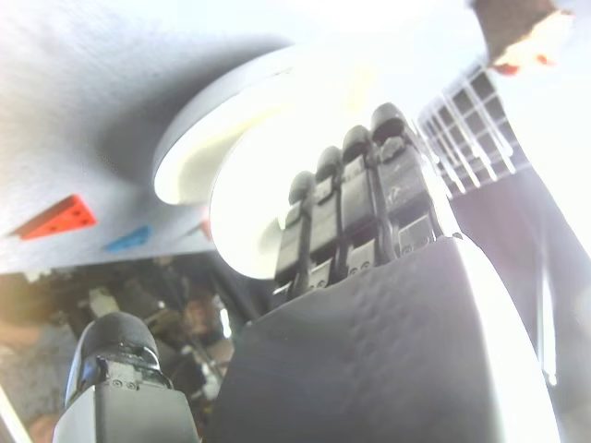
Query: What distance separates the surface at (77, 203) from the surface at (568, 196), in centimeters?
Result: 70 cm
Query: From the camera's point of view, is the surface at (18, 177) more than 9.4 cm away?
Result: yep
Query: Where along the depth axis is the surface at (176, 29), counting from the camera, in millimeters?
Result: 134 mm
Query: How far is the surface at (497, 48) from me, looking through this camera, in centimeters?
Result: 25 cm
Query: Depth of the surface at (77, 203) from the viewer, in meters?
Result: 0.21 m
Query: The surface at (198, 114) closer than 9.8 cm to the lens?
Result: nope
